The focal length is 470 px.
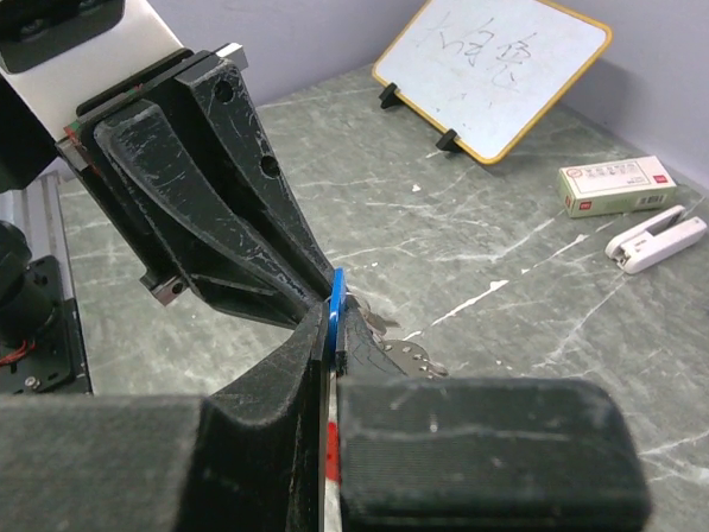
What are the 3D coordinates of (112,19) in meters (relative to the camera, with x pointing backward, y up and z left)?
(-0.157, 0.084, 0.083)

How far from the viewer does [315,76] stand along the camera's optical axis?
0.822 metres

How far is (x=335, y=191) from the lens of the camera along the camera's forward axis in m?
0.623

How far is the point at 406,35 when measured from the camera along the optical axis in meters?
0.729

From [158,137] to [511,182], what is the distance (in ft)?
1.699

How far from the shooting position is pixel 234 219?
0.586 ft

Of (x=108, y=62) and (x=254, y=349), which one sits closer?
(x=108, y=62)

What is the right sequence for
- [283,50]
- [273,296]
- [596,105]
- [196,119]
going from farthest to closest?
[283,50] → [596,105] → [273,296] → [196,119]

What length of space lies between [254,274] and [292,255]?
21 millimetres

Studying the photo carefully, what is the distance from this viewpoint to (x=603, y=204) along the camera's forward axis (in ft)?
1.736

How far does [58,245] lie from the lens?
24.31 inches

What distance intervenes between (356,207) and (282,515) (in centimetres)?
55.4

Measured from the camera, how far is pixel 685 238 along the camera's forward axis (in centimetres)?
48.0

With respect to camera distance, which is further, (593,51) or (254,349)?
(593,51)

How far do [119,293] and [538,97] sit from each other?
22.05 inches

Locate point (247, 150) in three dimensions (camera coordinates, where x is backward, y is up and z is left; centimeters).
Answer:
(-18.0, 4.5, 4.1)

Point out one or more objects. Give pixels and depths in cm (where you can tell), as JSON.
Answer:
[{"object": "silver blade", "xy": [419, 359]}, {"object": "key", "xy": [337, 297], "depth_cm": 14.7}]

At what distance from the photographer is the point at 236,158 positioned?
177 mm
